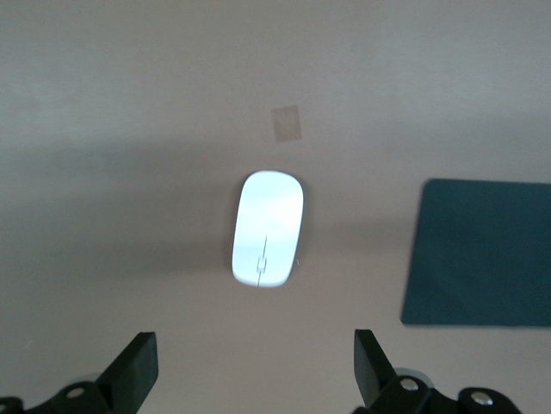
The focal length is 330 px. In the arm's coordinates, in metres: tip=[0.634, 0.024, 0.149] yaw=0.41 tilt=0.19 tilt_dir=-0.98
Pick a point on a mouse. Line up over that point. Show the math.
Mouse: at (268, 228)
Where the gripper would land: (261, 230)
Offset right in the image ≈ 0.007 m
Offset up in the image ≈ 0.003 m
Image right, in the arm's axes = (cos(yaw), sin(yaw)) = (cos(0.41), sin(0.41)) = (0.917, 0.399)
Image up, in the arm's axes = (-sin(yaw), cos(yaw)) = (-0.399, 0.917)
Move = offset right × image right + offset up × image up = 0.007 × (0.917, 0.399) + 0.003 × (-0.399, 0.917) = (0.005, 0.006) m
New position = tip + move = (0.634, 0.024) + (0.005, 0.006) = (0.639, 0.030) m
Distance to move = √(0.005² + 0.006²) = 0.008 m
Lined up before the move (within 0.02 m)? 0.008 < 0.02, so yes
